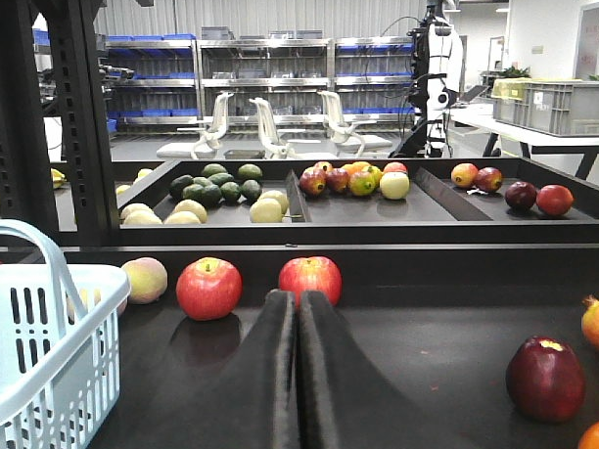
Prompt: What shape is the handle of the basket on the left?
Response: The basket's handle is a curved arch.

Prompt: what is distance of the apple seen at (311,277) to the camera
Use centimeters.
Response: 73.1 cm

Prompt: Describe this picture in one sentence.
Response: A dark gripper points over a black table holding several fruits and a pale basket, with divided bins of produce, white chairs and metal shelves of blue containers behind it.

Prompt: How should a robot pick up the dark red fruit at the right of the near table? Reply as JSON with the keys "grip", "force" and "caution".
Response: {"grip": "close the fingers around opposite sides of the fruit at its widest part", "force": "gentle but firm enough to stop it slipping", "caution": "avoid bruising it or rolling it into the orange fruit nearby"}

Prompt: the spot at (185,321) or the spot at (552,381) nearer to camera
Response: the spot at (552,381)

